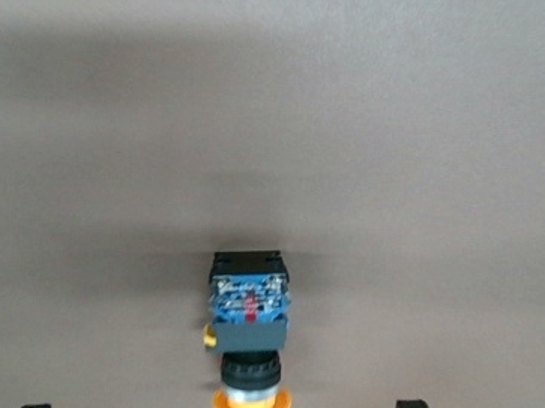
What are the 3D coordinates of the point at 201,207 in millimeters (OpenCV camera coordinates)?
(-32, 2, 267)

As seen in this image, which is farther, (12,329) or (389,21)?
(12,329)

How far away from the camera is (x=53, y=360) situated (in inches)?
11.27

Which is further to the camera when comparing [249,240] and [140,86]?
[249,240]

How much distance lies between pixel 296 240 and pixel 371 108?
0.07 meters

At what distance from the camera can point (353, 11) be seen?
244mm

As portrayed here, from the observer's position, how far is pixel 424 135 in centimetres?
26.2

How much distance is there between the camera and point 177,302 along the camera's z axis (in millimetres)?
280

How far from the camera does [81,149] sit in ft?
0.84

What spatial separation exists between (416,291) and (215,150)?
0.12m

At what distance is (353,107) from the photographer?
25.7 cm

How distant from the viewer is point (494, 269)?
0.932 feet

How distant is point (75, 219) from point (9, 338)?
0.07 meters

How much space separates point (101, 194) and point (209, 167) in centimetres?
5.1

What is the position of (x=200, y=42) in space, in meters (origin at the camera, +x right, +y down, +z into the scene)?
(-0.030, -0.068, 0.245)

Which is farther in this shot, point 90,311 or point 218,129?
point 90,311

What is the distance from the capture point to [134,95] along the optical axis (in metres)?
0.25

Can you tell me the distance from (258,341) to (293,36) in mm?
130

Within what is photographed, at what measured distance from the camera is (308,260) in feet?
0.91

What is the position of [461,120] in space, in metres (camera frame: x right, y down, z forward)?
(0.085, -0.037, 0.261)

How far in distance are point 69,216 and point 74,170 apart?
22 mm
